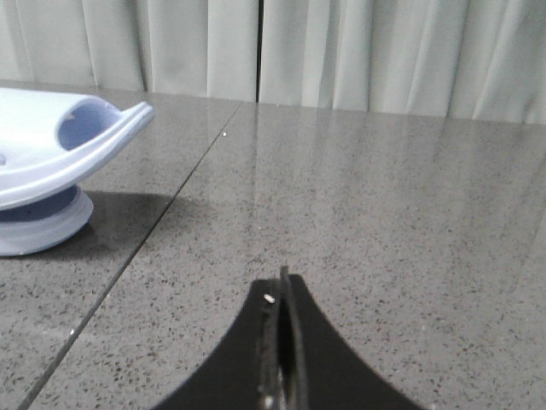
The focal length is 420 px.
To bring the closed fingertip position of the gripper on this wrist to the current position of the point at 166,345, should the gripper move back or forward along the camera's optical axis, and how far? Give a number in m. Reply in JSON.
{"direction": "forward", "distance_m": 0.102}

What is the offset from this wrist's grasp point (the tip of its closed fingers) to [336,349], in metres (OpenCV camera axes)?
(0.009, -0.004, -0.039)

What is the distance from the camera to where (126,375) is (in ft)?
0.657

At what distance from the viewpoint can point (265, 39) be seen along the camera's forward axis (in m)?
0.686

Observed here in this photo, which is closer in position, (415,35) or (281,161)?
(281,161)

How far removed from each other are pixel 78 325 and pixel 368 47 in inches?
23.43

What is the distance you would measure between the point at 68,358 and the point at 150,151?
11.70 inches

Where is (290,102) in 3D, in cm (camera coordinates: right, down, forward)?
(3.5, -16.1, 72.7)

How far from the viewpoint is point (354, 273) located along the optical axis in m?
0.285

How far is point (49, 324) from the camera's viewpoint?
0.227m

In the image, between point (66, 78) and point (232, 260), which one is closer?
point (232, 260)

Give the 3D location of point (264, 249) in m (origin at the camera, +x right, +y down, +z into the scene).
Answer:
(-0.004, 0.040, 0.303)

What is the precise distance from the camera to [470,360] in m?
0.222

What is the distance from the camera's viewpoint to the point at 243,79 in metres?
0.725

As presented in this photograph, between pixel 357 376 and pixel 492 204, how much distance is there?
0.385 metres

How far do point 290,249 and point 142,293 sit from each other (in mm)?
107

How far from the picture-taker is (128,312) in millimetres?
238

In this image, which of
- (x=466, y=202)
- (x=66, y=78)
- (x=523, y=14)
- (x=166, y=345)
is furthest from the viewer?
(x=66, y=78)

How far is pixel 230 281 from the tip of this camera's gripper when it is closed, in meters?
0.156

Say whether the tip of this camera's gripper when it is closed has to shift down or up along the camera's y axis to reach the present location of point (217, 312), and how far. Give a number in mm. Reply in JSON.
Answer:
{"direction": "down", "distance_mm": 36}

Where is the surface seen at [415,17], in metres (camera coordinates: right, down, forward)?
(0.220, -0.270, 0.646)

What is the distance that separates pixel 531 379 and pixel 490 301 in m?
0.061

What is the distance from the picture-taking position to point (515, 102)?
693 millimetres

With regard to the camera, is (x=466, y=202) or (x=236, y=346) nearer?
(x=236, y=346)

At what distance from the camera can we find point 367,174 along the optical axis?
449 mm

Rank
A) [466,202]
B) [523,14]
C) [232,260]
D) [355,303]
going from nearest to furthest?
[355,303], [232,260], [466,202], [523,14]

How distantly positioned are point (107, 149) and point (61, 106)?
53 millimetres
